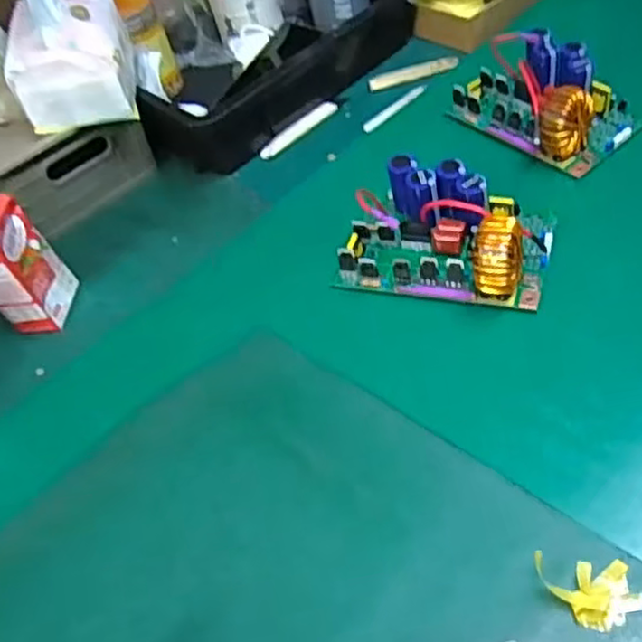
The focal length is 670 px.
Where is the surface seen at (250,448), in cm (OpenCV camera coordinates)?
(-5.3, 10.5, 55.4)

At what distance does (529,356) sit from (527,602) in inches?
8.45

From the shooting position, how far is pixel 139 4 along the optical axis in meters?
0.881

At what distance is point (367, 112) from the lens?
829mm

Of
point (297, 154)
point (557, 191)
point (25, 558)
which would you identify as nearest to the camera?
point (25, 558)

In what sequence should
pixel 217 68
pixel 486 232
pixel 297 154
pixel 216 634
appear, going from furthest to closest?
pixel 217 68 → pixel 297 154 → pixel 486 232 → pixel 216 634

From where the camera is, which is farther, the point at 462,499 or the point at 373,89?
the point at 373,89

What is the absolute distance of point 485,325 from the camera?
57.4 cm

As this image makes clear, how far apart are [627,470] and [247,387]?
32.1 cm

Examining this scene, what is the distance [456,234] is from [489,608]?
1.149 ft

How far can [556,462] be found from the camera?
1.555ft

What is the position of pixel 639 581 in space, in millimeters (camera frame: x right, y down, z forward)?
(213, 175, 397)

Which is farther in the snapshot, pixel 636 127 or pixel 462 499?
pixel 636 127

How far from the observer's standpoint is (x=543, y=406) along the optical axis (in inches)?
20.20

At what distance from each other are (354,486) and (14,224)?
37.8 centimetres

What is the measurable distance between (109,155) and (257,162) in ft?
0.482

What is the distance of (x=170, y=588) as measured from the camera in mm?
489

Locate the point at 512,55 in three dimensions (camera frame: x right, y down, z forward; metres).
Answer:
(0.224, -0.300, 0.778)

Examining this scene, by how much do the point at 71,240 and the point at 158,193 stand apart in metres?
0.103

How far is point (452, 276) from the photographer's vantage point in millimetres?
601

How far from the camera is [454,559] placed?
1.449ft

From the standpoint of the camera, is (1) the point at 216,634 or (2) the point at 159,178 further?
(2) the point at 159,178

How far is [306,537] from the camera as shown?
1.604 ft
